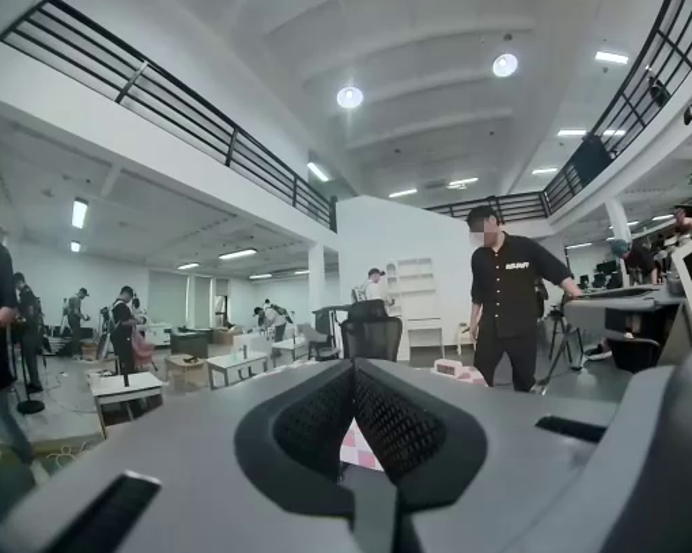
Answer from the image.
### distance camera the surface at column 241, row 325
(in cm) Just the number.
741.2

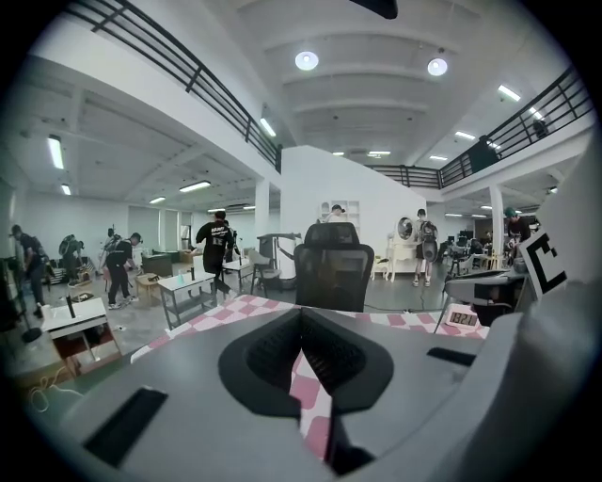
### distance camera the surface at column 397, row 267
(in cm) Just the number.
327.9

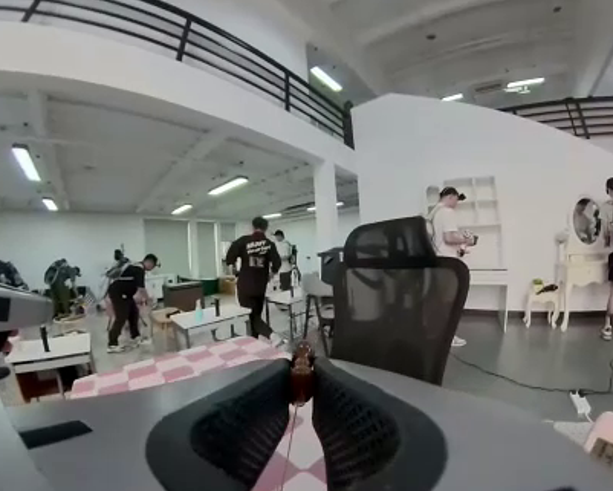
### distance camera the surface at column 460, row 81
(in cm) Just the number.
569.6

